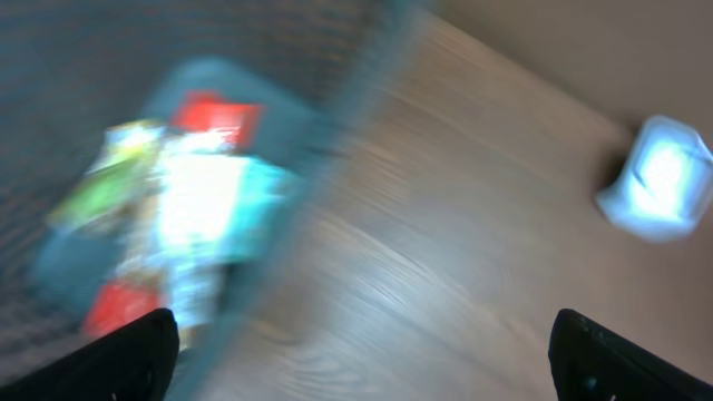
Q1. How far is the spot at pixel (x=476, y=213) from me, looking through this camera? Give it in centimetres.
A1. 52.5 centimetres from the camera.

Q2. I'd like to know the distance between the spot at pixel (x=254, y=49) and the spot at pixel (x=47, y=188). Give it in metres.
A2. Approximately 0.299 metres.

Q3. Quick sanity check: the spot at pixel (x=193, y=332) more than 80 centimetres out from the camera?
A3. no

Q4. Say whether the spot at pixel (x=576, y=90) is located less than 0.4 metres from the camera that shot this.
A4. no

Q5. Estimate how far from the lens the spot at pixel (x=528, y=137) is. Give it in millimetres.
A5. Approximately 566 millimetres.

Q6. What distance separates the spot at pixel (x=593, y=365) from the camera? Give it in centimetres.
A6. Maybe 7.4 centimetres.

